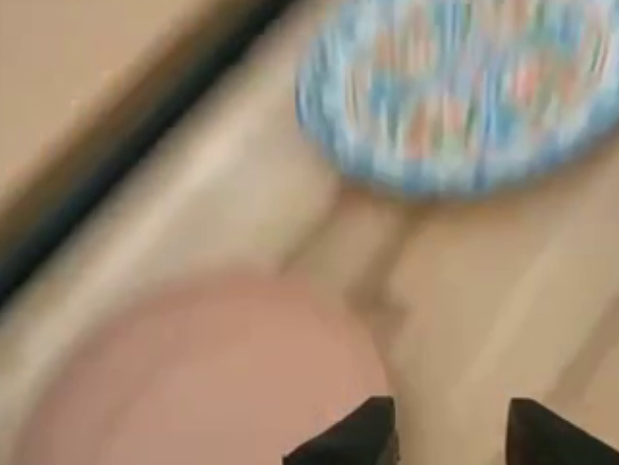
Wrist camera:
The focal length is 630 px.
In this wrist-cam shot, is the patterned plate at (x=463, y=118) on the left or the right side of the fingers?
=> right
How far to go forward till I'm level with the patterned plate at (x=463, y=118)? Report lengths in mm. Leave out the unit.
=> 290
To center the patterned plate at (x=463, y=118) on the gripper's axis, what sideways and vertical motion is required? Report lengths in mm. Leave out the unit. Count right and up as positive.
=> (39, 45)
